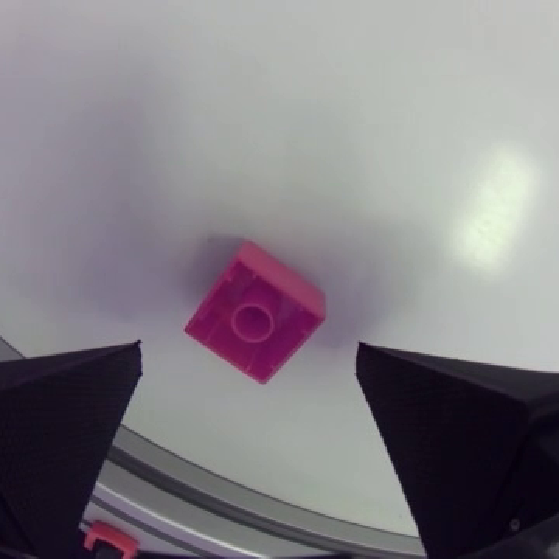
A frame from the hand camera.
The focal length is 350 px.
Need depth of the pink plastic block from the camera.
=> approx. 11.3 cm
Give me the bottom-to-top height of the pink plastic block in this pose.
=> approx. 2.1 cm
